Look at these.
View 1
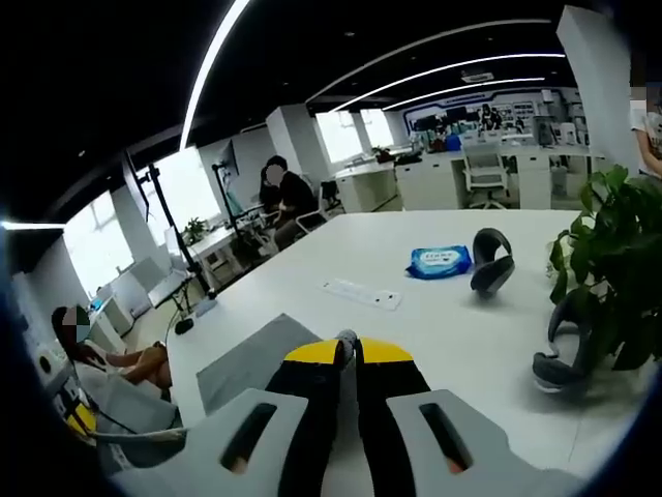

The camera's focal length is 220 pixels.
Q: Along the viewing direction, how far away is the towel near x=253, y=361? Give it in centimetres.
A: ~44 centimetres.
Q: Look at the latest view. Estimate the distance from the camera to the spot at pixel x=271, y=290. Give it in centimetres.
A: ~76 centimetres.
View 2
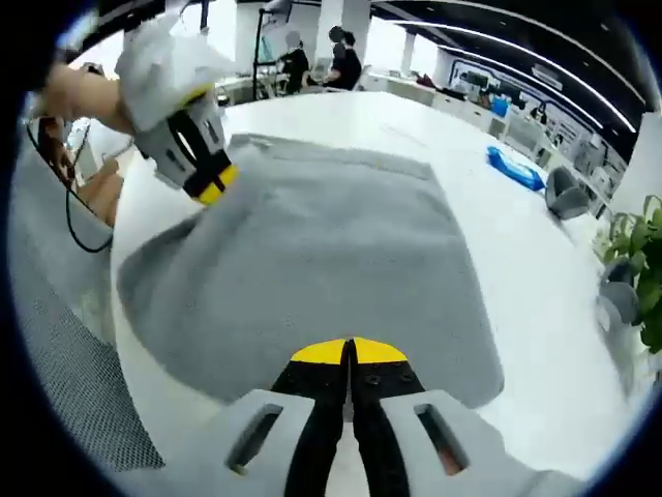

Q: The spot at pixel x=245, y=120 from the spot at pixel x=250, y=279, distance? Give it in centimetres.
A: ~47 centimetres.
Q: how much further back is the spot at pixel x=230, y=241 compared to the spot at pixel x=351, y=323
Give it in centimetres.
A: ~4 centimetres.
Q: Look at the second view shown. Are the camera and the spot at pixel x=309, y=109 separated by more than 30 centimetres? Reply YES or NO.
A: YES.
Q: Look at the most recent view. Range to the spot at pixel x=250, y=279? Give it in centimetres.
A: ~16 centimetres.
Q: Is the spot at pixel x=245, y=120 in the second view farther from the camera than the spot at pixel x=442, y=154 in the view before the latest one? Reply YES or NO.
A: NO.
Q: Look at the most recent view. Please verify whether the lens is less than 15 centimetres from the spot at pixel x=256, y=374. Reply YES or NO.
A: YES.
